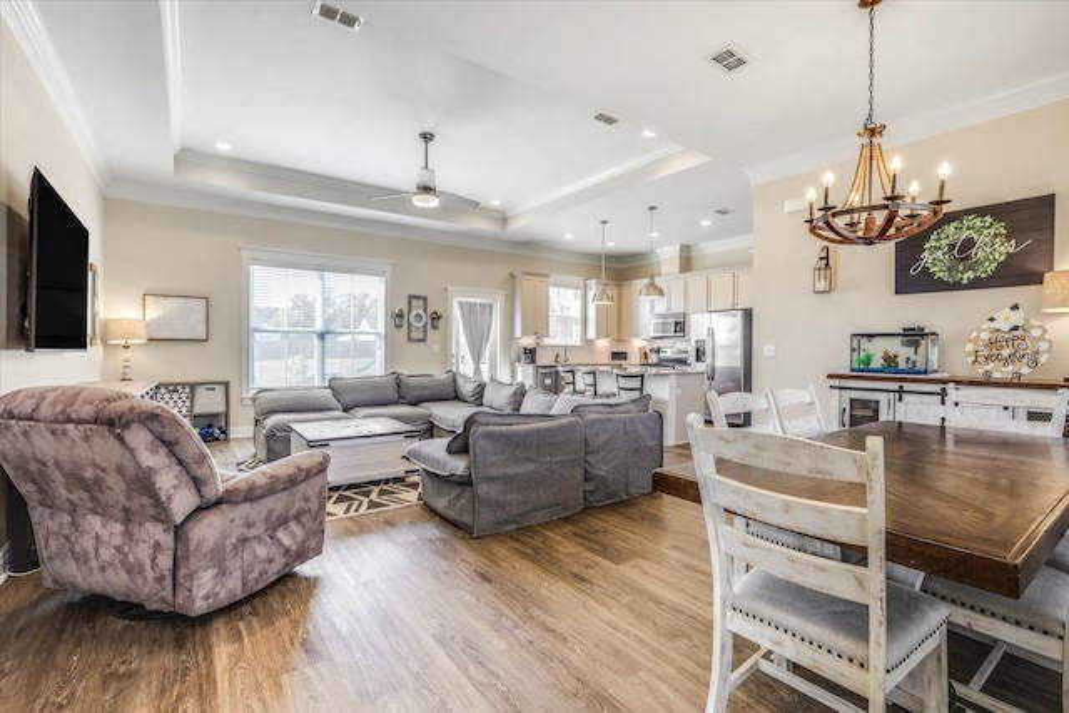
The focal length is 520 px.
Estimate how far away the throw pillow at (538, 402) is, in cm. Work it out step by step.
Opposite edges: (522, 399), (551, 409)
Real size ≈ 27.5 cm
Size in the image = √((551 − 522)² + (409 − 399)²) = 31 px
Depth = focal length × real size ÷ size in the image = 520 × 27.5 ÷ 31 = 461.3 cm
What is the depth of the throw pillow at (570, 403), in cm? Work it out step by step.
Opposite edges: (555, 399), (597, 399)
Real size ≈ 32.9 cm
Size in the image = 597 − 555 = 42 px
Depth = focal length × real size ÷ size in the image = 520 × 32.9 ÷ 42 = 407.3 cm
